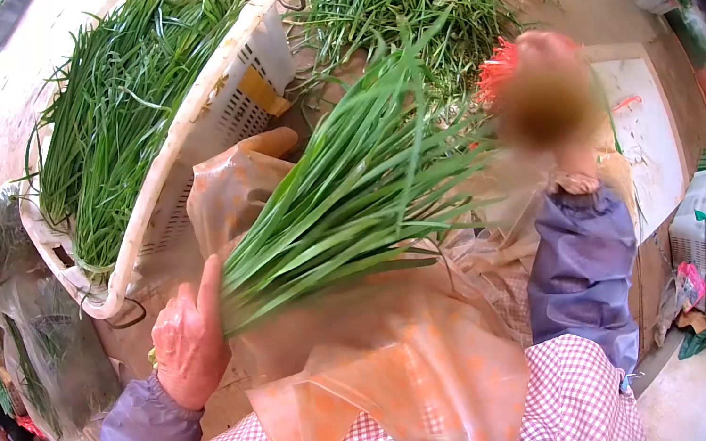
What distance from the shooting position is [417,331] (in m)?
0.221

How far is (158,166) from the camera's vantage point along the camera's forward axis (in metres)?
0.325

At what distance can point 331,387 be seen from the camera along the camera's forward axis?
15.9 cm

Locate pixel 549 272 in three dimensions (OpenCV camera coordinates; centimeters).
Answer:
(21.2, 5.1, 25.2)

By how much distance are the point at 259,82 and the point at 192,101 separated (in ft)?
0.666

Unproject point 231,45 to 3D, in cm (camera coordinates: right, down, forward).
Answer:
(-16.0, -24.8, 32.1)

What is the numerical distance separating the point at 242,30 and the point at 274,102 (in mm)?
291

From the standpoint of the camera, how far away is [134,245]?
13.21 inches

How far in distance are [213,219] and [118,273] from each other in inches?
9.23

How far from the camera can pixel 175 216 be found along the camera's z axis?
0.451 metres

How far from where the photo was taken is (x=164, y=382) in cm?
20.4

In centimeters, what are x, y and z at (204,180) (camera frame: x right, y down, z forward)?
(-15.8, -4.5, 28.0)

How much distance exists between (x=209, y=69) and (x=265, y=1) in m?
0.135

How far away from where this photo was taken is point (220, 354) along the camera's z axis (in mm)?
240

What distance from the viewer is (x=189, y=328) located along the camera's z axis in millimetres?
223

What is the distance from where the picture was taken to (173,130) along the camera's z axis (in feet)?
1.064
